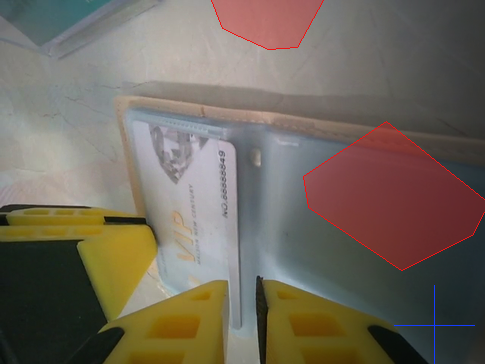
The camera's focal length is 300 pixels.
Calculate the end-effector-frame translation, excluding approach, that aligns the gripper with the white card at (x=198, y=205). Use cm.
Aligning the claw with the white card at (x=198, y=205) in the end effector's frame takes 1.7 centimeters left and 1.4 centimeters up.
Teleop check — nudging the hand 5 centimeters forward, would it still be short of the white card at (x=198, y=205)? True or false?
False
